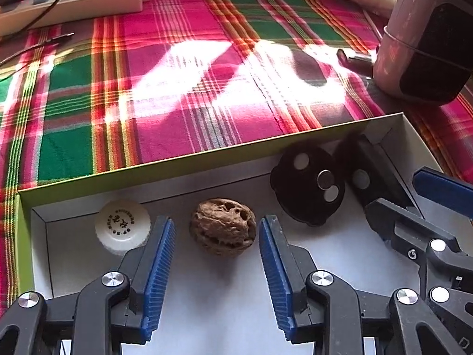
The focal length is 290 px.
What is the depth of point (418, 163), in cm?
16.6
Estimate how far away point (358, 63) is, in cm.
25.6
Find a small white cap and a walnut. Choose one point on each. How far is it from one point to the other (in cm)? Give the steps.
Small white cap: pixel (123, 221), depth ≈ 12.6 cm
Walnut: pixel (222, 225), depth ≈ 12.3 cm
Difference in the image plane ≈ 4.6 cm
Depth difference = 12.6 − 12.3 = 0.3 cm
Straight-line distance = √(difference in the image plane² + depth difference²) = √(4.6² + 0.3²) = 4.6 cm
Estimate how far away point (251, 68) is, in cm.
23.2
